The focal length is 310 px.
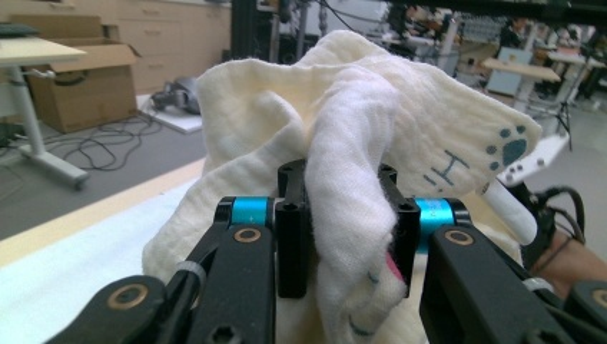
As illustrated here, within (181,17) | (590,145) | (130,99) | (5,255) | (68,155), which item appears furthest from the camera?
(590,145)

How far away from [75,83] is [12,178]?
0.717 m

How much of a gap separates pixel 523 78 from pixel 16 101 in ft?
13.866

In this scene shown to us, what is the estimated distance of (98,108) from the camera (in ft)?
6.946

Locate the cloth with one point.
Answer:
(344, 136)

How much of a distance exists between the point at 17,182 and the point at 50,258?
1609mm

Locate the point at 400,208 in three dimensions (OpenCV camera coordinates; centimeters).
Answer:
(2.6, 1.0, 8.3)

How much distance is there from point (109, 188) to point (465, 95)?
1784 mm

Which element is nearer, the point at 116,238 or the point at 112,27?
the point at 116,238

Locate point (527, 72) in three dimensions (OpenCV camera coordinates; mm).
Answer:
(2161, -963, 2976)

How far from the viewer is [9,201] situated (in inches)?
54.66

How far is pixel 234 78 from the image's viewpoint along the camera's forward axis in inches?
6.03

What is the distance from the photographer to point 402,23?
3746mm

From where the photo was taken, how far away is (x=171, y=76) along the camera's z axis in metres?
2.882

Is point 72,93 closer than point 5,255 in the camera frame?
No

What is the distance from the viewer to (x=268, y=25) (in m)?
3.447

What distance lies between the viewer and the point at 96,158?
1.800 metres

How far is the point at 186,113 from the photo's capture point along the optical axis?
8.049ft
